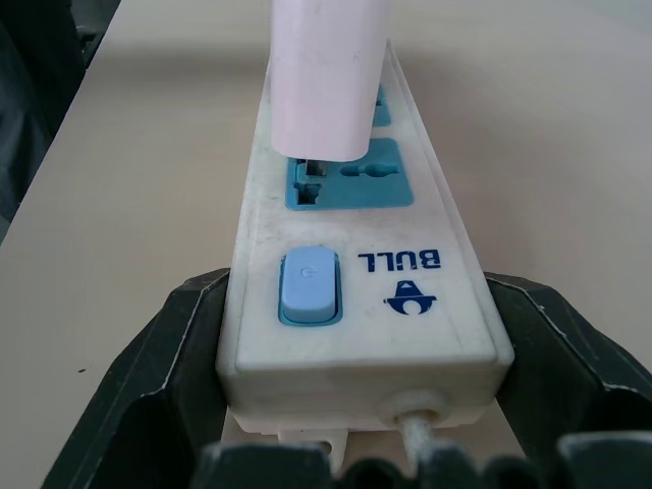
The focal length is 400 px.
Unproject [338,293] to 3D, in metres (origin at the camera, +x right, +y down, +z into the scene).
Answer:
(0.004, 0.010, 0.080)

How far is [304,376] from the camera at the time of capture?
0.233 ft

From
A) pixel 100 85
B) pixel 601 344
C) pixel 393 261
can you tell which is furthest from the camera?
pixel 100 85

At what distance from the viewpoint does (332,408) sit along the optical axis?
77 mm

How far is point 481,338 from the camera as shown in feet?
0.237

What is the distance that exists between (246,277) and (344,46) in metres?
0.049

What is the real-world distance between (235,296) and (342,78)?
4.8 cm

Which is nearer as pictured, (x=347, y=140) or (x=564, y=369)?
(x=564, y=369)

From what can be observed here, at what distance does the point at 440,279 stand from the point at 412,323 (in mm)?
13

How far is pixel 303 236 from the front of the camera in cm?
9.2

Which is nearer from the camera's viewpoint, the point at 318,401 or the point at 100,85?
the point at 318,401

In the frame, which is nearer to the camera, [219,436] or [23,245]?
[219,436]

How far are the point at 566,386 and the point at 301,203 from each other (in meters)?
0.067

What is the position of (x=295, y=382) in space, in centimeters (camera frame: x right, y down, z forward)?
(-0.4, 2.5, 7.2)

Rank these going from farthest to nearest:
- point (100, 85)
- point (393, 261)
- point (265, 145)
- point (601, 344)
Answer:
point (100, 85)
point (265, 145)
point (393, 261)
point (601, 344)

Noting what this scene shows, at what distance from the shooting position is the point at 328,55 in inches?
2.97

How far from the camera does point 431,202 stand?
0.326 feet

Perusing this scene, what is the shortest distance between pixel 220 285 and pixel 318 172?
42mm

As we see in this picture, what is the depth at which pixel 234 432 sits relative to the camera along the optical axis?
9.9cm

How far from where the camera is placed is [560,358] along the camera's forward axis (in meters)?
0.063

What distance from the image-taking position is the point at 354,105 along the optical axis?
8.2cm

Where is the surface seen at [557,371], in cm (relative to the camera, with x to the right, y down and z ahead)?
(3.8, 2.0, 6.4)

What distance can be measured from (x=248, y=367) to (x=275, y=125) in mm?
52
